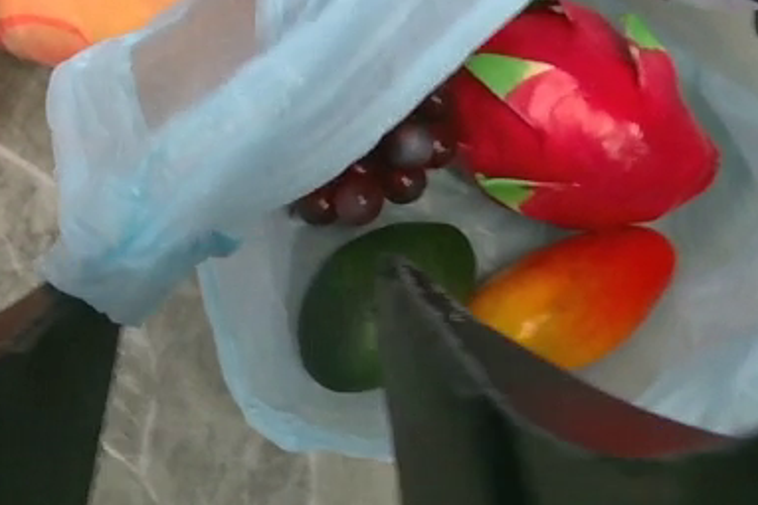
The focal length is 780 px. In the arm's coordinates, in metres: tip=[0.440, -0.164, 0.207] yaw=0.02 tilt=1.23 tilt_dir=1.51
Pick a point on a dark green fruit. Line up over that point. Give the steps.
Dark green fruit: at (355, 311)
Where the gripper would land: (165, 366)
Error right in the image ≈ 0.069 m
Error up in the image ≈ 0.020 m
Image right, in the arm's axes = (cos(yaw), sin(yaw)) = (cos(0.02), sin(0.02)) = (1.000, 0.020)
Image up, in the arm's axes = (-sin(yaw), cos(yaw)) = (-0.020, 1.000)
Move = error right × image right + error up × image up = 0.069 × (1.000, 0.020) + 0.020 × (-0.020, 1.000) = (0.069, 0.021) m
Goal = tip + move = (0.440, -0.164) + (0.069, 0.021) = (0.509, -0.143) m
Distance to move = √(0.069² + 0.021²) = 0.072 m
Lined up already (within 0.02 m)? 0.072 ≥ 0.02, so no
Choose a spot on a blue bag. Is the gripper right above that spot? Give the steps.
Blue bag: at (333, 34)
Where the gripper would land: (165, 366)
Error right in the image ≈ 0.005 m
Error up in the image ≈ 0.029 m
Image right, in the arm's axes = (cos(yaw), sin(yaw)) = (cos(0.02), sin(0.02)) = (1.000, 0.020)
Image up, in the arm's axes = (-sin(yaw), cos(yaw)) = (-0.020, 1.000)
Move = error right × image right + error up × image up = 0.005 × (1.000, 0.020) + 0.029 × (-0.020, 1.000) = (0.004, 0.029) m
Goal = tip + move = (0.440, -0.164) + (0.004, 0.029) = (0.444, -0.135) m
Distance to move = √(0.004² + 0.029²) = 0.029 m
Lined up (within 0.02 m)? 0.029 ≥ 0.02, so no
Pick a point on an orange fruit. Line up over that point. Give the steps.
Orange fruit: at (578, 292)
Where the gripper would land: (165, 366)
Error right in the image ≈ 0.165 m
Error up in the image ≈ 0.031 m
Image right, in the arm's axes = (cos(yaw), sin(yaw)) = (cos(0.02), sin(0.02)) = (1.000, 0.020)
Image up, in the arm's axes = (-sin(yaw), cos(yaw)) = (-0.020, 1.000)
Move = error right × image right + error up × image up = 0.165 × (1.000, 0.020) + 0.031 × (-0.020, 1.000) = (0.164, 0.034) m
Goal = tip + move = (0.440, -0.164) + (0.164, 0.034) = (0.604, -0.130) m
Distance to move = √(0.164² + 0.034²) = 0.167 m
Lined up already (within 0.02 m)? 0.167 ≥ 0.02, so no
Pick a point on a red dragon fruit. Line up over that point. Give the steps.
Red dragon fruit: at (578, 123)
Where the gripper would land: (165, 366)
Error right in the image ≈ 0.151 m
Error up in the image ≈ 0.091 m
Image right, in the arm's axes = (cos(yaw), sin(yaw)) = (cos(0.02), sin(0.02)) = (1.000, 0.020)
Image up, in the arm's axes = (-sin(yaw), cos(yaw)) = (-0.020, 1.000)
Move = error right × image right + error up × image up = 0.151 × (1.000, 0.020) + 0.091 × (-0.020, 1.000) = (0.149, 0.094) m
Goal = tip + move = (0.440, -0.164) + (0.149, 0.094) = (0.589, -0.070) m
Distance to move = √(0.149² + 0.094²) = 0.176 m
Lined up already (within 0.02 m)? 0.176 ≥ 0.02, so no
